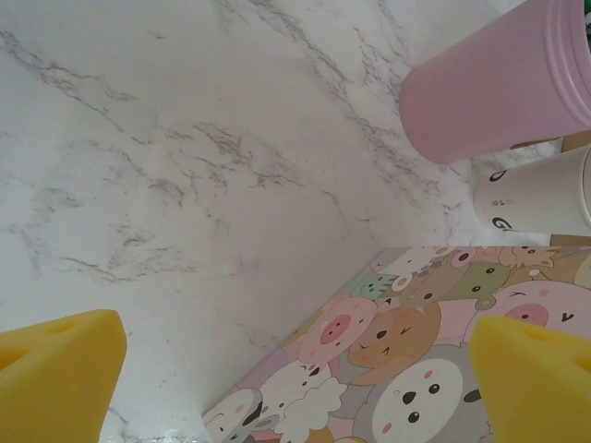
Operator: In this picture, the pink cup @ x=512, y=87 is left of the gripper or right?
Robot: Right.
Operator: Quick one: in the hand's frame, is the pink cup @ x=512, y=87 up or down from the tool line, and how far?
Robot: Up: 0.031 metres.
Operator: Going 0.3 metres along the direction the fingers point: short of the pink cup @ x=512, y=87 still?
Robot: No.
